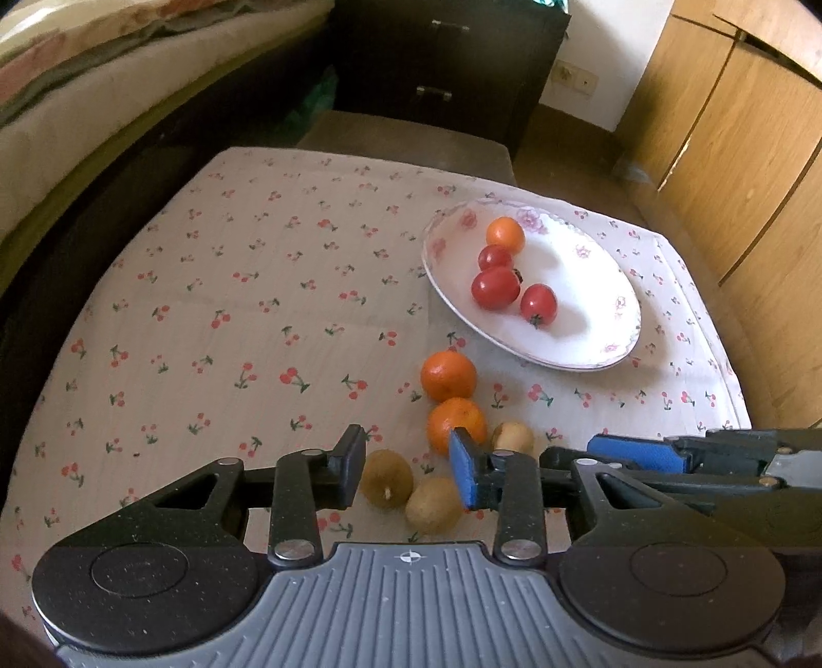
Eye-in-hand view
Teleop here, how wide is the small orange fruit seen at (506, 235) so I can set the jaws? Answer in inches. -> 1.3 in
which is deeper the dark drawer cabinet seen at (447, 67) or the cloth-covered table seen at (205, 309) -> the dark drawer cabinet
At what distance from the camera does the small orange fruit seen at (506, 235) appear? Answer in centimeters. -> 30.0 cm
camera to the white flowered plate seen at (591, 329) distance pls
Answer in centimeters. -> 28.7 cm
